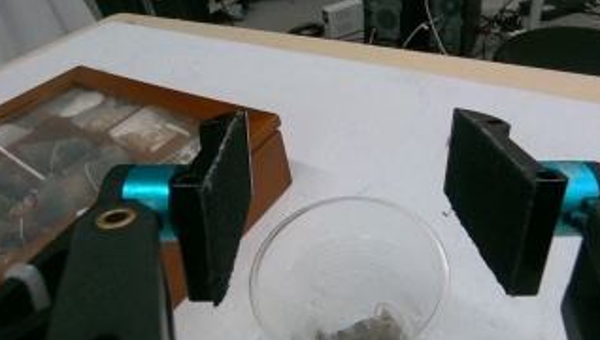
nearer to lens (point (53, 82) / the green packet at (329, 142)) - no green packet in this image
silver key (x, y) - silver key not found
